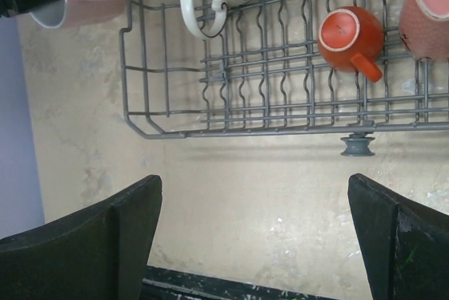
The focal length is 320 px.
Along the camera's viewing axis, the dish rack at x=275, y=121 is 397 mm out.
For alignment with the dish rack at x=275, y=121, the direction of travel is right.
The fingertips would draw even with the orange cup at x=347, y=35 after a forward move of 175 mm.
